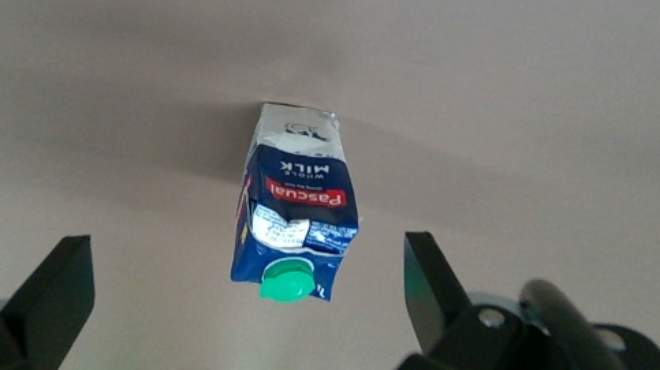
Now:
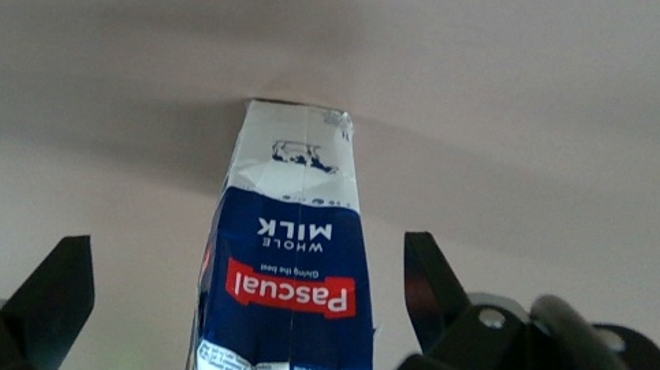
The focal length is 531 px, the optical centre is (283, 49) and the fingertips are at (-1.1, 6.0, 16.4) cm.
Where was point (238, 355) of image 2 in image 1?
[279, 214]
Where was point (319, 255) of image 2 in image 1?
[321, 180]
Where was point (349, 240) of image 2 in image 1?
[340, 175]
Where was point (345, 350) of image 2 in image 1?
[341, 219]
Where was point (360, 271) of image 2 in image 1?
[347, 188]
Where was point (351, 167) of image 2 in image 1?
[340, 142]
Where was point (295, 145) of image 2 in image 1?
[300, 126]
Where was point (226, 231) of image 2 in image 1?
[261, 165]
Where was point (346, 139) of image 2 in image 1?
[334, 128]
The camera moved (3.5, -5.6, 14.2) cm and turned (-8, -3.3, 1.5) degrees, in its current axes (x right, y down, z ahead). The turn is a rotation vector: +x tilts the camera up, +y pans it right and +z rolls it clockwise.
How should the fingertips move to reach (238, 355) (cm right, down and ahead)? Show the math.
Same point in image 1: (279, 214)
Lens distortion: small
Without the rotation = (279, 214) rotated by (8, 3.3, -1.5) degrees = (313, 135)
Disparity in y = 135 - 355 = -220 px
Pixels from centre = 135 - 49 = 86 px
Depth = (focal length × move down - pixels from centre × move ahead) / disparity = (531 × (-5.6) - 86 × 14.2) / (-220) = (-2973.6 - 1221.2) / (-220) = -4194.8 / (-220) = 19.1 cm
Right of the camera ≈ -1.6 cm
Down from the camera ≈ 11.2 cm
Offset = (right, down, depth) - fingertips = (-1.6, 11.2, 19.1) - (-1.1, 6.0, 16.4) = (-0.5, 5.2, 2.7) cm
Would the fingertips close on that exact spot? no
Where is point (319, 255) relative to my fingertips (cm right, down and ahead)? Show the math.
Same point in image 1: (321, 180)
Lens distortion: small
Without the rotation = (321, 180) rotated by (8, 3.3, -1.5) degrees = (353, 103)
Disparity in y = 103 - 255 = -152 px
Pixels from centre = 103 - 49 = 54 px
Depth = (focal length × move down - pixels from centre × move ahead) / disparity = (531 × (-5.6) - 54 × 14.2) / (-152) = (-2973.6 - 766.8) / (-152) = -3740.4 / (-152) = 24.6 cm
Right of the camera = (x - centre x) × depth / focal length = (319 - 283) × 24.6 / 531 = 1.7 cm
Down from the camera = (y - centre y) × depth / focal length = (255 - 49) × 24.6 / 531 = 9.5 cm
Offset = (right, down, depth) - fingertips = (1.7, 9.5, 24.6) - (-1.1, 6.0, 16.4) = (2.8, 3.5, 8.2) cm
Would the fingertips close on that exact spot? no
